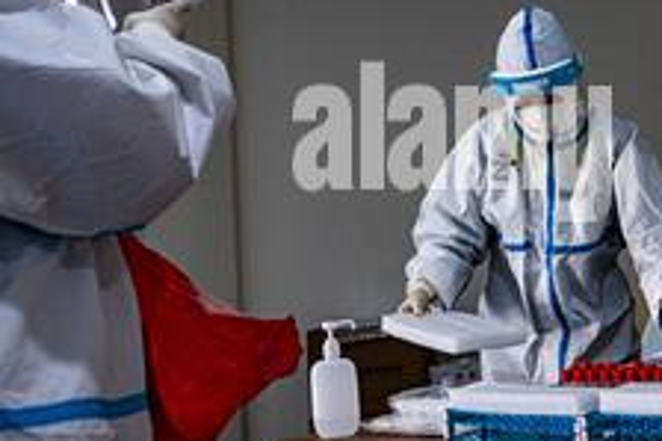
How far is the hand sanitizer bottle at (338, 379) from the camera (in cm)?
226.6
